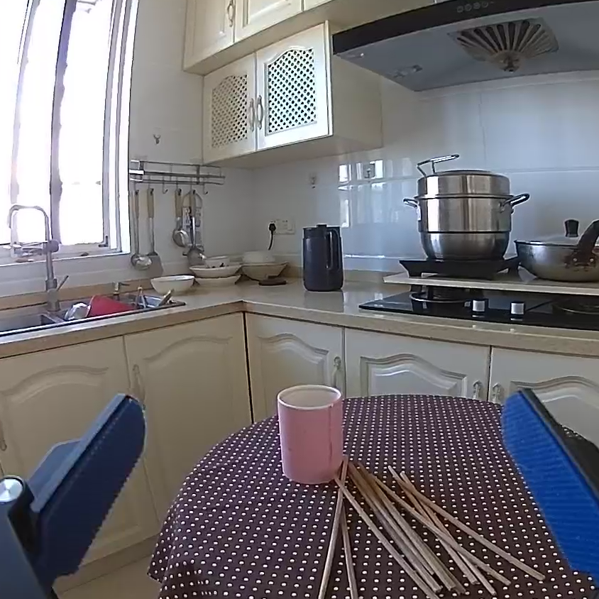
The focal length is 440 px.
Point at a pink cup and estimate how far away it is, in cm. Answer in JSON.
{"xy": [308, 411], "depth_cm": 48.2}
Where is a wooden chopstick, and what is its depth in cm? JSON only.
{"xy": [339, 507], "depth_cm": 42.9}
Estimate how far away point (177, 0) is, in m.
1.68
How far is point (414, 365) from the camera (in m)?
1.01
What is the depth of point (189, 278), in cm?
156.1
